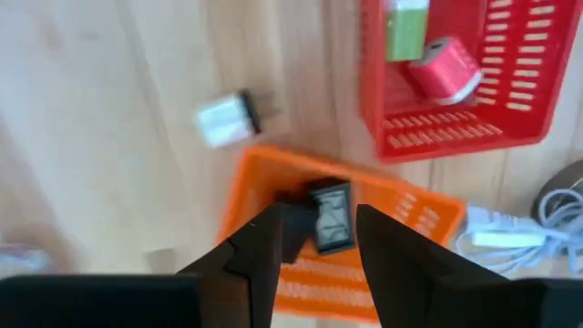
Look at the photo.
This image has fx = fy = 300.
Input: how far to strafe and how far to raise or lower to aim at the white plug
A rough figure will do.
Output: 0.05 meters to the left; 0.02 meters up
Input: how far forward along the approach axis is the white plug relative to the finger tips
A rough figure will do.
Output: 0.08 meters
